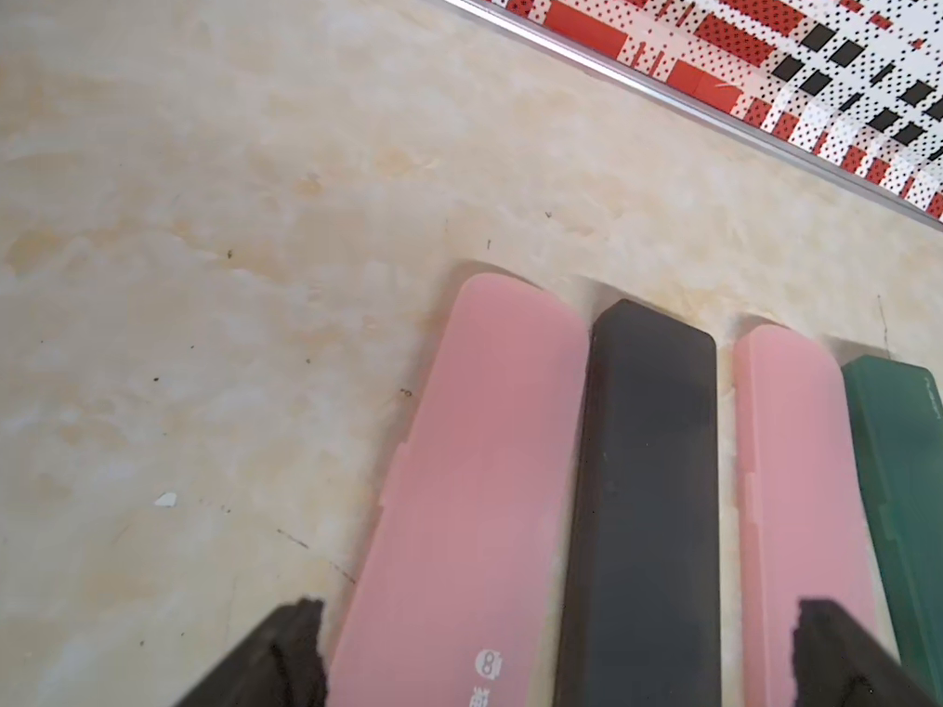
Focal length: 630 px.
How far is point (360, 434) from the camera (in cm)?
27.3
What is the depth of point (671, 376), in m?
0.330
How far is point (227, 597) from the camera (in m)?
0.227
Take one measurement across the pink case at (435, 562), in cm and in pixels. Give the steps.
True size ≈ 8.1 cm
Edges: (370, 543), (549, 596)
Apparent size = √((549 - 370)² + (596 - 543)²) = 187 px
